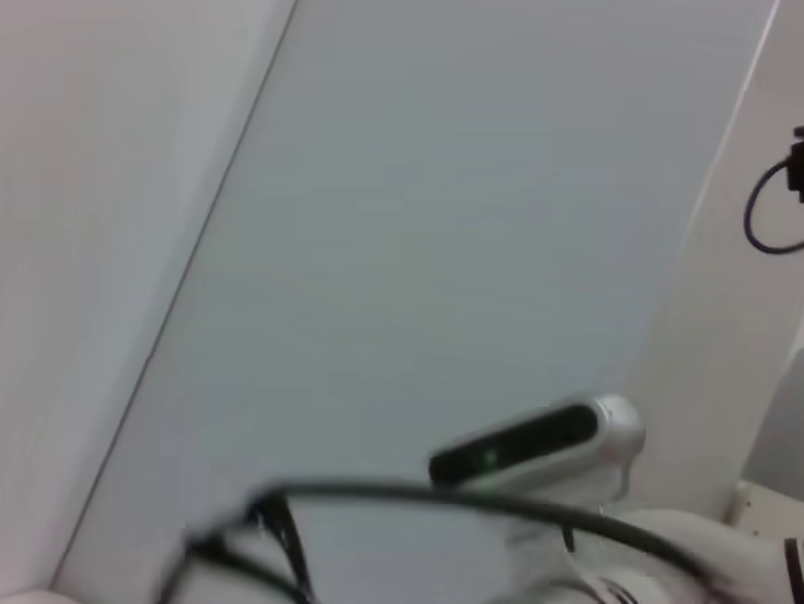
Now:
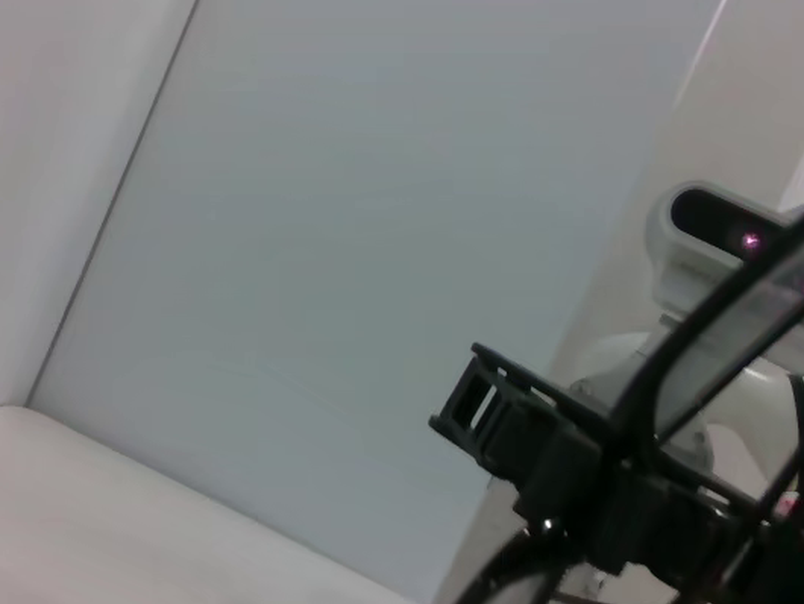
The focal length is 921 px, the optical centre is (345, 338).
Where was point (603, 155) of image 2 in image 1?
[607, 319]
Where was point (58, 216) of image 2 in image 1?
[85, 401]
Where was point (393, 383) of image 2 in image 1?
[417, 551]
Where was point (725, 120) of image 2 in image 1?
[729, 268]
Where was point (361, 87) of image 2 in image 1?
[371, 265]
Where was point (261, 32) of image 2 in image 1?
[275, 219]
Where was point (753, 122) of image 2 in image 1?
[756, 268]
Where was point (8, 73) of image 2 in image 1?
[40, 276]
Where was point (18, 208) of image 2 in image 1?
[47, 398]
